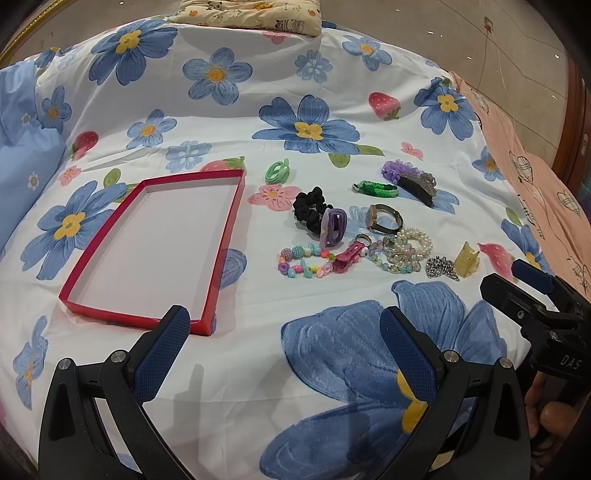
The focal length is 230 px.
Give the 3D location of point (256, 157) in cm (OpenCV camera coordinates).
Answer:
(-5.9, -17.6, 44.1)

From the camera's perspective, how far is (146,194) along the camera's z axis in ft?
1.232

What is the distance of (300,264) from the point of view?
251mm

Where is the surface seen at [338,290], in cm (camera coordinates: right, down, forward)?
(5.5, 4.9, 22.5)

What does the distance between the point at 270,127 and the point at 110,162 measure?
0.425m

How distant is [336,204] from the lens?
0.343 metres

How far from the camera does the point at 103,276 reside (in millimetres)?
230

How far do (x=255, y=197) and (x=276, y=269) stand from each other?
0.154 meters

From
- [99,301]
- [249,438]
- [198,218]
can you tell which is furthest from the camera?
[198,218]

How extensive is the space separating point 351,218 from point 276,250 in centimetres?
12.7

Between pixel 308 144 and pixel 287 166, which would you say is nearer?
pixel 287 166

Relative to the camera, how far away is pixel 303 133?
54.4 cm

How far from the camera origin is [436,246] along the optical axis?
0.929 ft

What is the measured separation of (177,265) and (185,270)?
0.056ft

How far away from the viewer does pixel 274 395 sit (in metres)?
0.137

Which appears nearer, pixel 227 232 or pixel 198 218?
pixel 227 232

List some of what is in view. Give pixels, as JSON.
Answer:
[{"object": "green hair tie", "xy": [276, 170]}, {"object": "pink cloth", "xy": [536, 184]}, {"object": "empty red tray", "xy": [221, 236]}]

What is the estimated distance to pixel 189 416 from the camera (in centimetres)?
11.3
